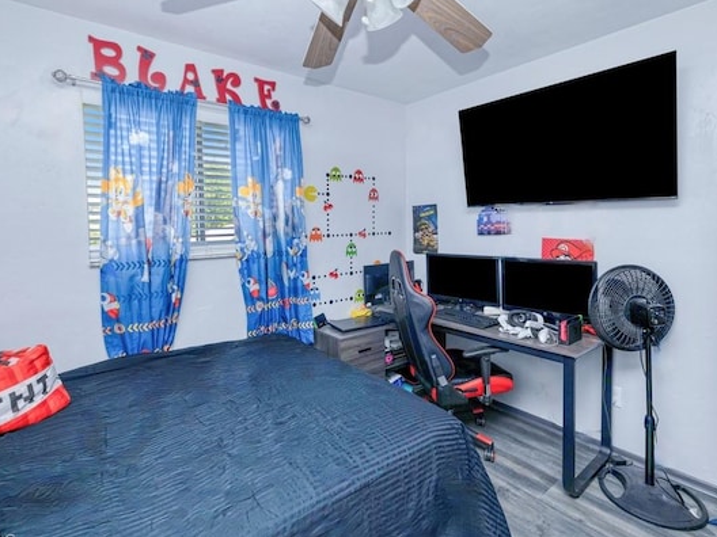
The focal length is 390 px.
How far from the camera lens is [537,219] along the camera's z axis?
273cm

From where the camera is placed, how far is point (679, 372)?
218 cm

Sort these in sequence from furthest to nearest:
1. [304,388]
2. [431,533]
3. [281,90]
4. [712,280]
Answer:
1. [281,90]
2. [712,280]
3. [304,388]
4. [431,533]

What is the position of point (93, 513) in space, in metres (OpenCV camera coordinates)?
(-0.69, 0.64, 1.02)

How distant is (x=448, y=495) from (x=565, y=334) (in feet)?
4.11

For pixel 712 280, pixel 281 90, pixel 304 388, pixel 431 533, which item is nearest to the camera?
pixel 431 533

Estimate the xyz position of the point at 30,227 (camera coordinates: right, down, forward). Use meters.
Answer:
(-1.68, -0.21, 2.00)

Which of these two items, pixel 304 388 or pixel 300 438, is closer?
pixel 300 438

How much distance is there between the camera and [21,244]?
6.50 ft

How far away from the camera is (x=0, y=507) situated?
104 cm

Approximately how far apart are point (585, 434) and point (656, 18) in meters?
2.49

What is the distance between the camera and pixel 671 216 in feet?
7.10

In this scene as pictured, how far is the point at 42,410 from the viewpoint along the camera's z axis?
1511mm

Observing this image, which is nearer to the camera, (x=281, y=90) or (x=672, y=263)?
(x=672, y=263)

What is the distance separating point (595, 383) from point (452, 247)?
54.6 inches

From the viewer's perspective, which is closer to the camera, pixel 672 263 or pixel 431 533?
pixel 431 533

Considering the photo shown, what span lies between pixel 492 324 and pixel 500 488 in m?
0.94

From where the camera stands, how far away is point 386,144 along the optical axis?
11.4ft

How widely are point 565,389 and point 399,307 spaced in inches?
38.5

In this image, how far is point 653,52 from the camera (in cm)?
217

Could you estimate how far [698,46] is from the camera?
2.03 metres

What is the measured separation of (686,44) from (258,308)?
2880 mm

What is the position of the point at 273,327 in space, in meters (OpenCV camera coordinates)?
(-0.60, 0.42, 2.79)
